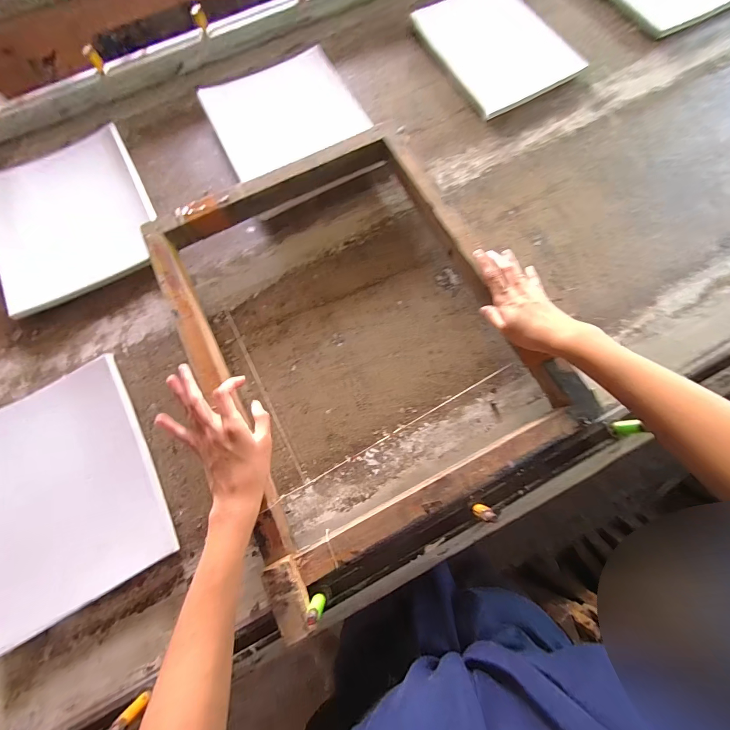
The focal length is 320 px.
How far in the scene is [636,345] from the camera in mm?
435

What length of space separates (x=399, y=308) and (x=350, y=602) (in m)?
0.368

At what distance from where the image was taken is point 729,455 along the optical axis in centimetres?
24.8

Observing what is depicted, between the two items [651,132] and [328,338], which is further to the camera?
[651,132]

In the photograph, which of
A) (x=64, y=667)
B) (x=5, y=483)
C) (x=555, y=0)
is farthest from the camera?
(x=555, y=0)

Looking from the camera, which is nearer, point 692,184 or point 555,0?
point 692,184

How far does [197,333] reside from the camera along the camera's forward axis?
0.409m

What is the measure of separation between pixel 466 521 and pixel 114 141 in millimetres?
793

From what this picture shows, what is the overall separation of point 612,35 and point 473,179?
421mm

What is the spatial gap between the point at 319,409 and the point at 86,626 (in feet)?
1.163

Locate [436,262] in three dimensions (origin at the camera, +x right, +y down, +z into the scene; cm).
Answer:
(10.7, -15.1, 48.0)

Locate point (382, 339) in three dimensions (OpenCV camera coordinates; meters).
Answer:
(0.024, -0.035, 0.447)

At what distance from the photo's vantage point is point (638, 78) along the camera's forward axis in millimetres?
555

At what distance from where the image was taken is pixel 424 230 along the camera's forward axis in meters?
0.492

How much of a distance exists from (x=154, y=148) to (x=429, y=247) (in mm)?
502

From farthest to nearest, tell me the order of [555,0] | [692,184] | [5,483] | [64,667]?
[555,0] → [692,184] → [5,483] → [64,667]

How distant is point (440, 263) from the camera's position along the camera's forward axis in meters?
0.479

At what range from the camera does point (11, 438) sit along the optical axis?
0.416m

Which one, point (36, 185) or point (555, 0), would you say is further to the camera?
point (555, 0)

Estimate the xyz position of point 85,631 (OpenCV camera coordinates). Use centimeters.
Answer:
(-31.6, 30.2, 36.7)

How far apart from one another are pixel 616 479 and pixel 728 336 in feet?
3.210

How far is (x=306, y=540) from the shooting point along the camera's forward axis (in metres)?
0.381

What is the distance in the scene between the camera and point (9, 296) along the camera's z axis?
0.468 m
